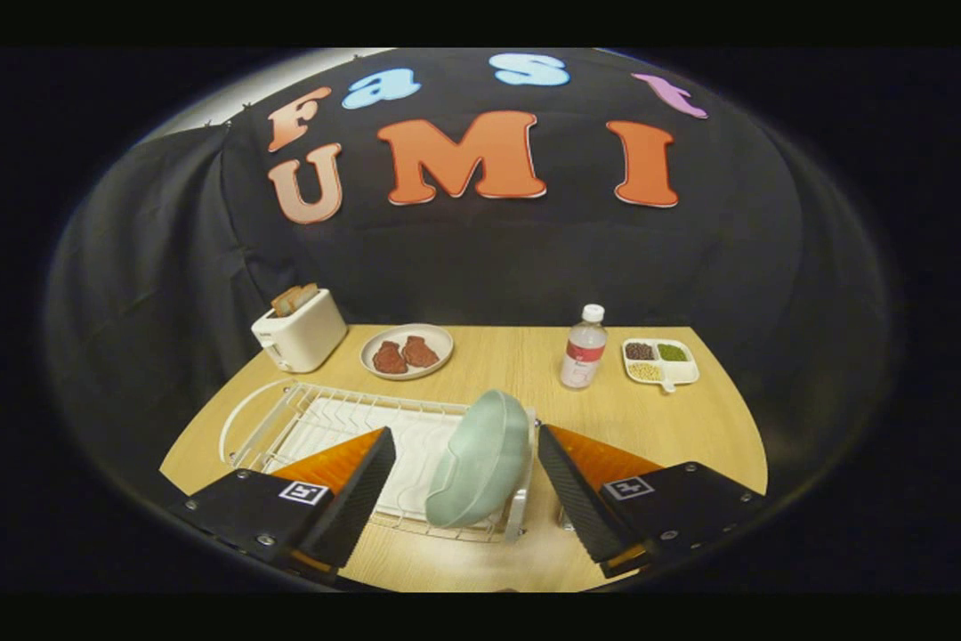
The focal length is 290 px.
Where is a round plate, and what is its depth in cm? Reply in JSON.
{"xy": [438, 339], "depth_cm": 67.7}
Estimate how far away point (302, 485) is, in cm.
7.0
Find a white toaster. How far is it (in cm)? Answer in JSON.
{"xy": [300, 336], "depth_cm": 55.6}
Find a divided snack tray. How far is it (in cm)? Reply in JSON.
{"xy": [680, 370], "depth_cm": 45.1}
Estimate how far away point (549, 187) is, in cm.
51.3
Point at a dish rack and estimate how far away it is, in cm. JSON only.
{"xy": [319, 415], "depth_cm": 47.9}
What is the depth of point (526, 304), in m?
0.694
